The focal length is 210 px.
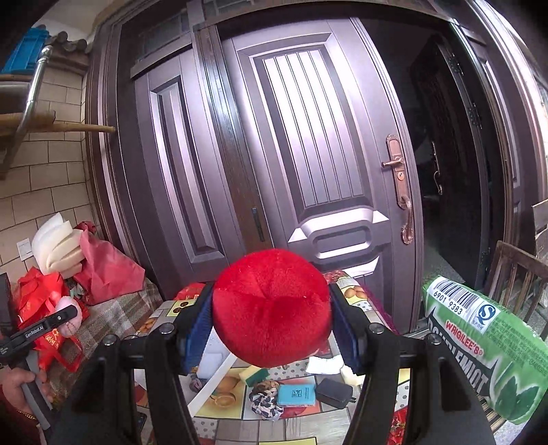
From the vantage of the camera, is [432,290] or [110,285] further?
[110,285]

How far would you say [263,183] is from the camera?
0.953 m

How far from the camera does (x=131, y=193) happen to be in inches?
34.16

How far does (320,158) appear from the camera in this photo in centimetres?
90.8

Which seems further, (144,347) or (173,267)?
(173,267)

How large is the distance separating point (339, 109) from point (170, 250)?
1156 mm

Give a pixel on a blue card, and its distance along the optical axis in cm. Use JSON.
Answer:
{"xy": [296, 393], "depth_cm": 32.2}

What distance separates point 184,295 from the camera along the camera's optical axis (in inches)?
41.06

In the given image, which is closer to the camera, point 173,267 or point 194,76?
point 194,76

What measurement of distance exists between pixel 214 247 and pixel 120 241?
518 mm

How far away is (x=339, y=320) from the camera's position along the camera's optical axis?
8.7 cm

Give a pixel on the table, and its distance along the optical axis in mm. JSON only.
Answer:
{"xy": [356, 291], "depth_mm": 641}

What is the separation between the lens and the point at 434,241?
1943mm

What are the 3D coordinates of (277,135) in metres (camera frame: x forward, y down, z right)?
(0.903, -0.446, 0.025)

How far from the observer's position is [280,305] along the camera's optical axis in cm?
9.2

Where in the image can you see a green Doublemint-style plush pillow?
(485, 346)

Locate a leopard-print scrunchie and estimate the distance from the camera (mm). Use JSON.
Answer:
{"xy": [263, 397], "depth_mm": 305}

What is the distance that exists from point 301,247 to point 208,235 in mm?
474

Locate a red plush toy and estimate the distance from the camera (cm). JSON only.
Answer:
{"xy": [274, 304], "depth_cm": 9.2}

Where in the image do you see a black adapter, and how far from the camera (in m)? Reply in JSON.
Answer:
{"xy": [334, 392], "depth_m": 0.297}

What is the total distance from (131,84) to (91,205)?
0.777 metres

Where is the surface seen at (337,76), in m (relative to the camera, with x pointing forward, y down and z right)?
(0.784, -0.752, 0.319)

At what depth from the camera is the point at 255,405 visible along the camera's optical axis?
0.304 m
